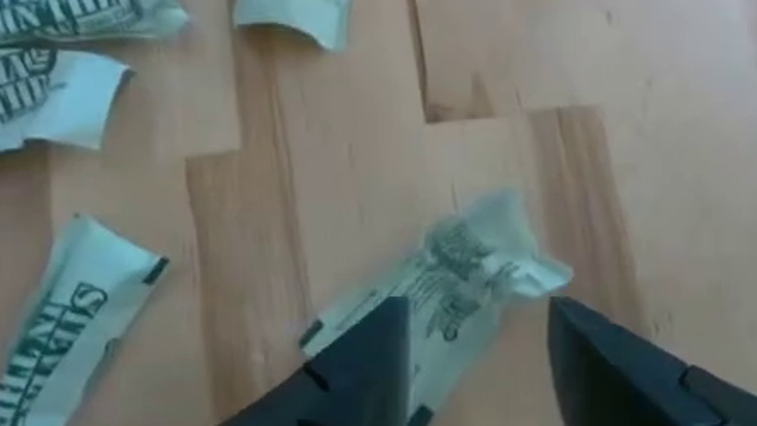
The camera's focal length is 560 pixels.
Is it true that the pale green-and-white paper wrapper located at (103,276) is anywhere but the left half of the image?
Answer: No.
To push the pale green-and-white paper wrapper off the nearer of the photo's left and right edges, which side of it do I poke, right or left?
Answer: Right.
